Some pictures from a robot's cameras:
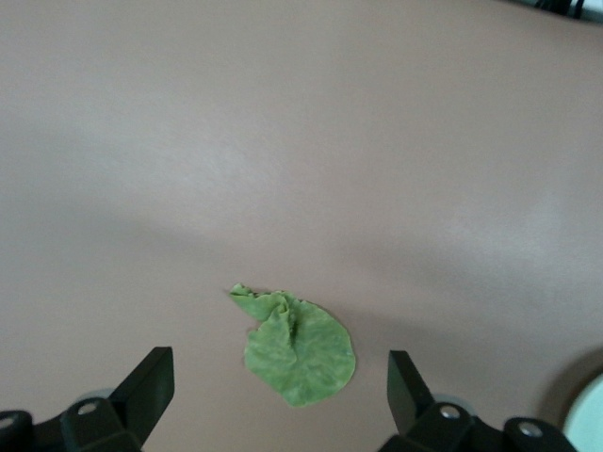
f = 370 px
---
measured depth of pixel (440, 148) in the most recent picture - 36.5 centimetres.
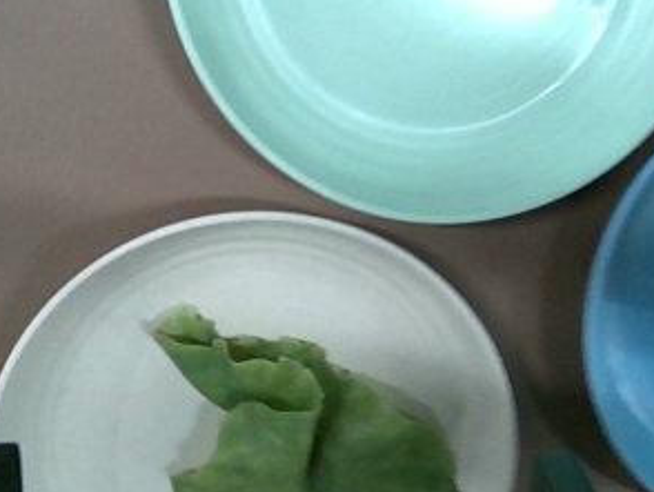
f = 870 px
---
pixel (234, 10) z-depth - 29.2 centimetres.
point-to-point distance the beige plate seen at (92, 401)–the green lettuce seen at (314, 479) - 9.0 centimetres.
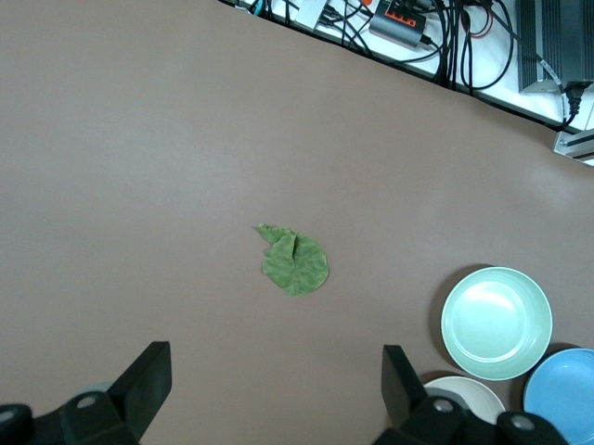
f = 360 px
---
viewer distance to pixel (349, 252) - 64.3 centimetres.
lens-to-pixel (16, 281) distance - 62.0 centimetres.
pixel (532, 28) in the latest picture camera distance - 63.2 centimetres.
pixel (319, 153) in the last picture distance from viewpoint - 64.5 centimetres.
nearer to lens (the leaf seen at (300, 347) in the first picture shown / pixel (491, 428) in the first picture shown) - Pixel (491, 428) in the first picture shown.
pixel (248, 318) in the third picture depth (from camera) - 63.3 centimetres.
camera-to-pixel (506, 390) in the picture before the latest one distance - 32.8 centimetres.
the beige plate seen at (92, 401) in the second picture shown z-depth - 33.4 centimetres.
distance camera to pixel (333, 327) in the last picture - 63.8 centimetres.
